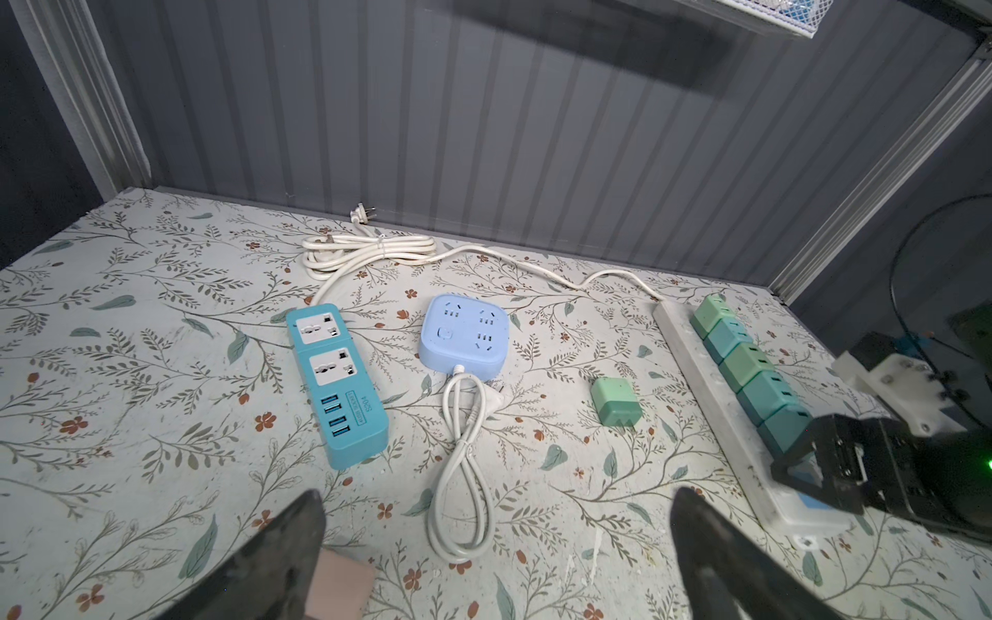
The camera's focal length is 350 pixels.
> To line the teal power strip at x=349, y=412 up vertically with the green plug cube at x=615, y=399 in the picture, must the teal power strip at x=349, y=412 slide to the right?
yes
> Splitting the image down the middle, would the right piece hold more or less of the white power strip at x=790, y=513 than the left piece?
more
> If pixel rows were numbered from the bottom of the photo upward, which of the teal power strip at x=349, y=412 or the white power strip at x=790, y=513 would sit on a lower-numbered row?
the white power strip
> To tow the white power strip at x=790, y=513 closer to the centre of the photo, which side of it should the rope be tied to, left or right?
left
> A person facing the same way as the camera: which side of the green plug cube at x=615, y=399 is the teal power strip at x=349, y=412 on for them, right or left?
left
